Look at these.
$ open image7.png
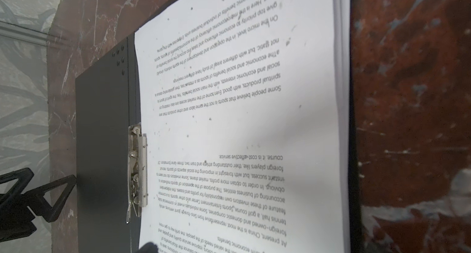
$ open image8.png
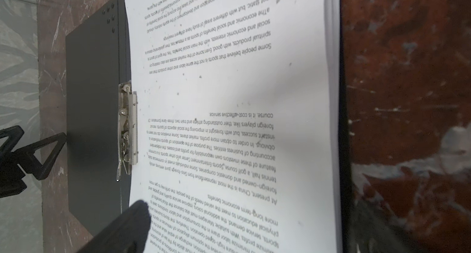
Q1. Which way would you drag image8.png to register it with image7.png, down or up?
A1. Down.

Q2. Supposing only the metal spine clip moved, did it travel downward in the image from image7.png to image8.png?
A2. No.

